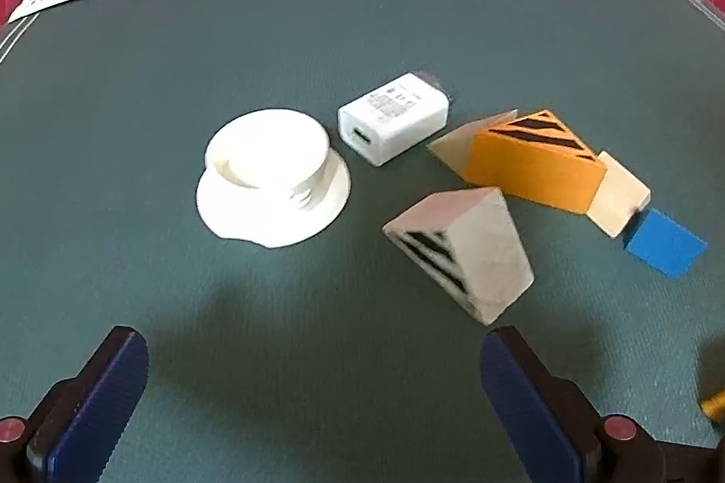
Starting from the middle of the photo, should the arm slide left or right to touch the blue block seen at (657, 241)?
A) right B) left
A)
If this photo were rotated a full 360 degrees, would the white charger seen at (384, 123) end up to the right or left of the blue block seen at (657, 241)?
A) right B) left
B)
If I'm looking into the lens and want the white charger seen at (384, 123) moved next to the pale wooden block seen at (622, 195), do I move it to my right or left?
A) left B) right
A)
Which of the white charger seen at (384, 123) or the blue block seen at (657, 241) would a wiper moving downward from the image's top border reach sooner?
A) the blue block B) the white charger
B)
